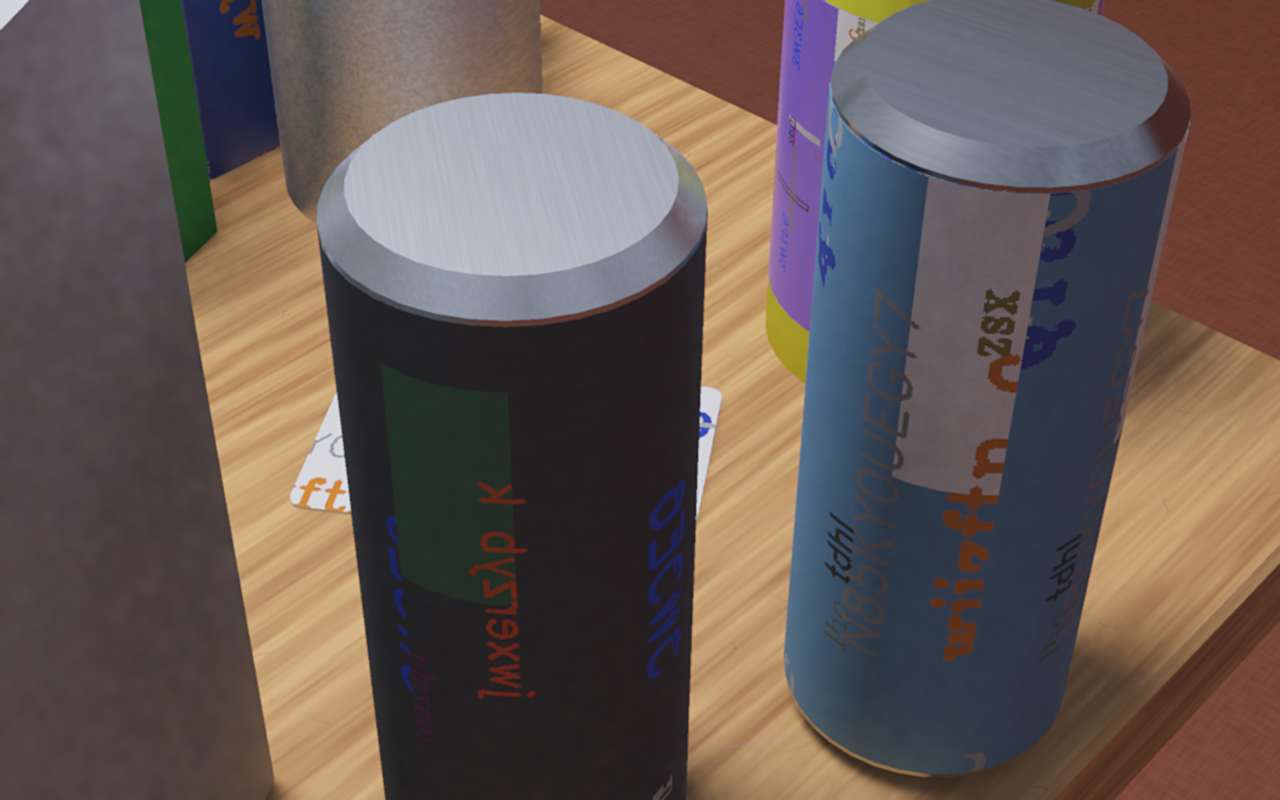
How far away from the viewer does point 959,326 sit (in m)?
0.282

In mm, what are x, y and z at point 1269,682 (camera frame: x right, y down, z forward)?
(407, 183, 1239)

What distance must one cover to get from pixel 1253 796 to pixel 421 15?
903mm

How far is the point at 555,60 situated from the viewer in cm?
55.2

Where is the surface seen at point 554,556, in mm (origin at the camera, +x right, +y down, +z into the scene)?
(-12, 22, 267)

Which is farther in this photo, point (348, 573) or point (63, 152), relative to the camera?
point (348, 573)

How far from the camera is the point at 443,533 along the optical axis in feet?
0.874

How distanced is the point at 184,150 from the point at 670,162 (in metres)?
0.228

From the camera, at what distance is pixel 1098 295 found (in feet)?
0.921

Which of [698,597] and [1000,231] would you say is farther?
[698,597]

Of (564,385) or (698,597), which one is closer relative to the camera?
(564,385)

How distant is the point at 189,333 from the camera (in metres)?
0.281

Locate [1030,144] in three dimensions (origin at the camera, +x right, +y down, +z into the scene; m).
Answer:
(0.054, -0.035, 0.266)

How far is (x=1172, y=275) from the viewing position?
5.207ft

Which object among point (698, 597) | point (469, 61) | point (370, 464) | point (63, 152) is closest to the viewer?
point (63, 152)

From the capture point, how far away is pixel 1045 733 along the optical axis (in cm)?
35.3

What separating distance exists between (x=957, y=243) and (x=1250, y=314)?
1350 millimetres

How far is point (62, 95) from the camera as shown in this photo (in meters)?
0.232

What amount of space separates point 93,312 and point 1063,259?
13.4 centimetres

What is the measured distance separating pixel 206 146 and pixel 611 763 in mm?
253

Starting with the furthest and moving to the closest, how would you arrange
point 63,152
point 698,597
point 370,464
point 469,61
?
point 469,61 → point 698,597 → point 370,464 → point 63,152

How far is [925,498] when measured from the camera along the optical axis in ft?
0.998

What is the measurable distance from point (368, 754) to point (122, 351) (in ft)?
0.394
